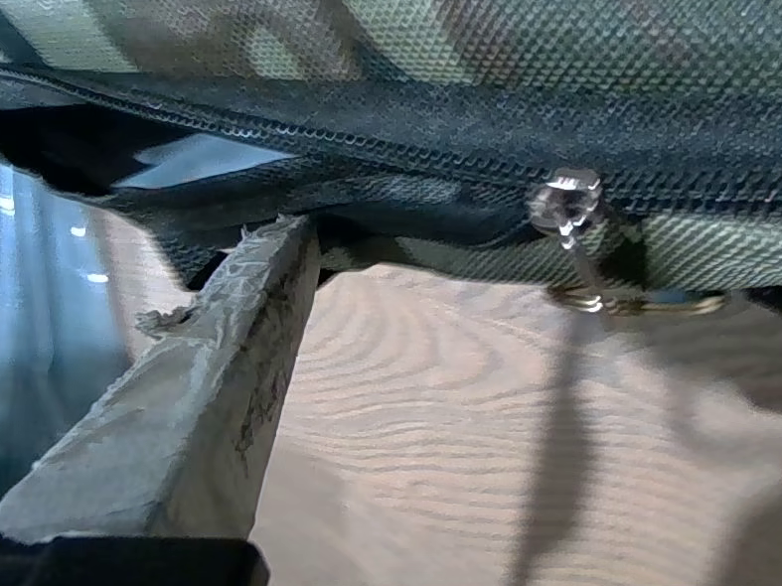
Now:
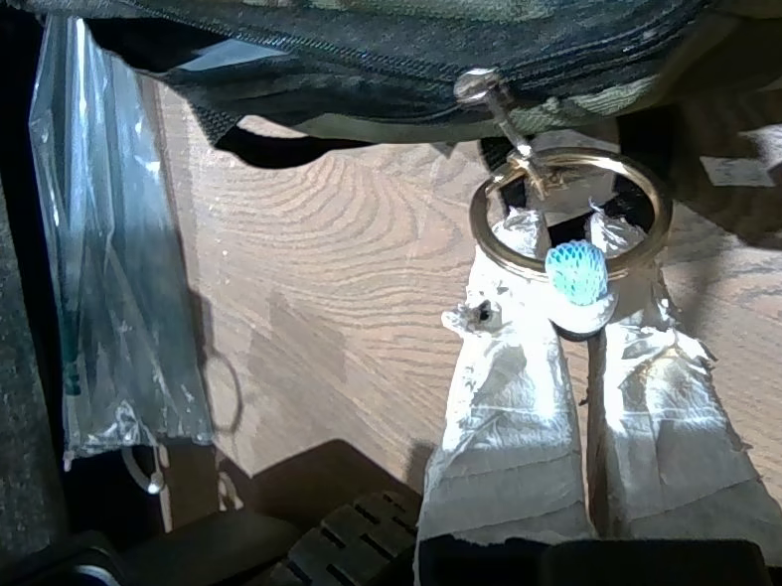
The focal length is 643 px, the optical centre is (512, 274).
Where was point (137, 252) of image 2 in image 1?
[77, 380]
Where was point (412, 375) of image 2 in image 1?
[435, 532]
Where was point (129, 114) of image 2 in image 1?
[68, 222]
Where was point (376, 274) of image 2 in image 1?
[383, 407]
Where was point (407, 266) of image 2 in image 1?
[426, 397]
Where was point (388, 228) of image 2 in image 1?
[398, 351]
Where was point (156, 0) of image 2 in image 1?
[94, 80]
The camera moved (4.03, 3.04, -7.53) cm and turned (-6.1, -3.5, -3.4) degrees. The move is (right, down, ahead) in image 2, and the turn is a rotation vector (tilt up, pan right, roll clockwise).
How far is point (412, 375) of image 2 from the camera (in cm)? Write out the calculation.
Match in image 1: (435, 532)
Lens distortion: small
With the camera's turn undone = (435, 532) rotated by (6.1, 3.5, 3.4) degrees = (464, 451)
Parallax in y = 451 - 375 = 76 px
Pixels from centre = 451 - 274 = 177 px
Depth = (focal length × move down - pixels from centre × move ahead) / parallax = (643 × 3.04 - 177 × (-7.53)) / 76 = (1954.72 - (-1332.81)) / 76 = 3287.53 / 76 = 43.3 cm
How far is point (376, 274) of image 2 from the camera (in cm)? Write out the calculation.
Match in image 1: (383, 407)
Lens distortion: small
With the camera's turn undone = (383, 407) rotated by (6.1, 3.5, 3.4) degrees = (420, 329)
Parallax in y = 329 - 274 = 55 px
Pixels from centre = 329 - 274 = 55 px
Depth = (focal length × move down - pixels from centre × move ahead) / parallax = (643 × 3.04 - 55 × (-7.53)) / 55 = (1954.72 - (-414.15)) / 55 = 2368.87 / 55 = 43.1 cm
